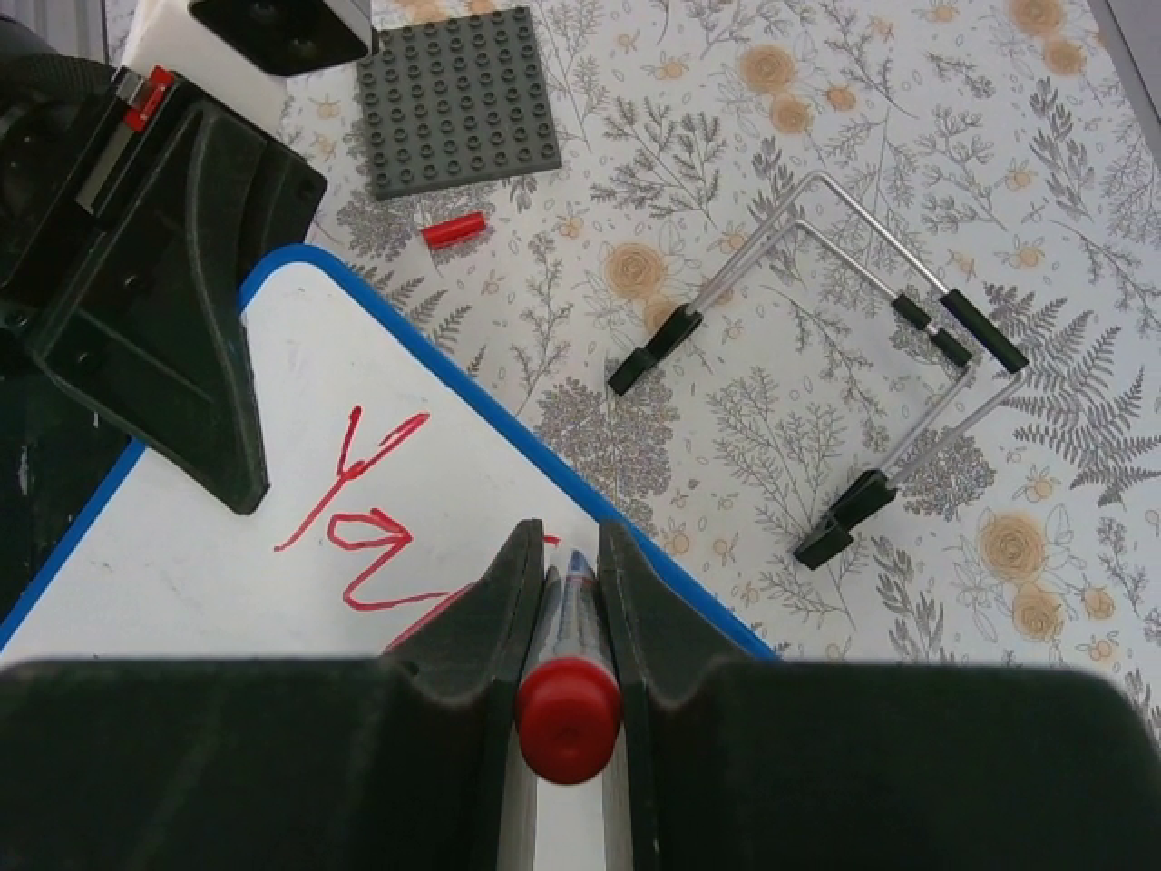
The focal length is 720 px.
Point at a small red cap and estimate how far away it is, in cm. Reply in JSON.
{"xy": [570, 699], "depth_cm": 6.9}
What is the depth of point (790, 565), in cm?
42.6
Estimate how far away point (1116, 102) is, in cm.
49.3
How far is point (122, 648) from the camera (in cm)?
23.4
